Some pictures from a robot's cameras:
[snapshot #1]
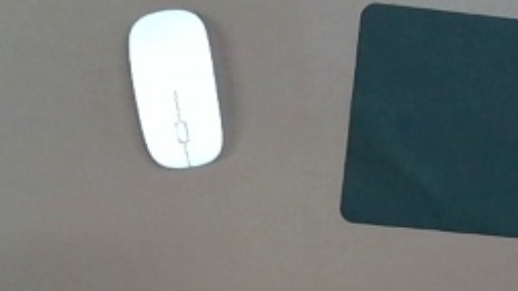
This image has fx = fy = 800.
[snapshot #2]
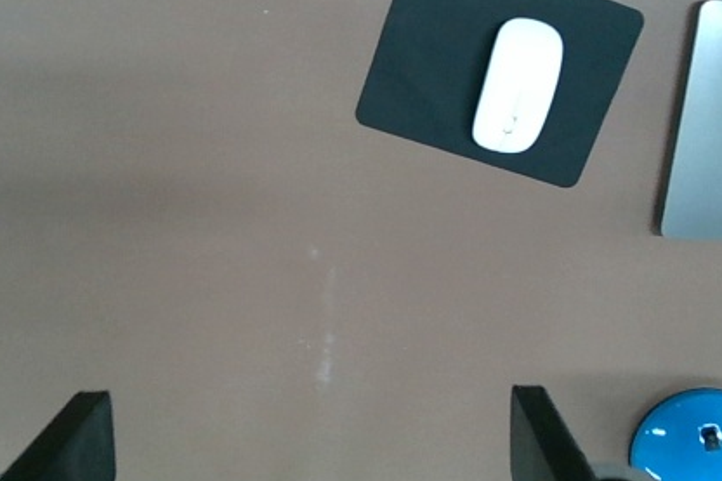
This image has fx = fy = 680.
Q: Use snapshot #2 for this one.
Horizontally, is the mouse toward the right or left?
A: right
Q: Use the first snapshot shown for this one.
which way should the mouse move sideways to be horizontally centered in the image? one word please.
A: right
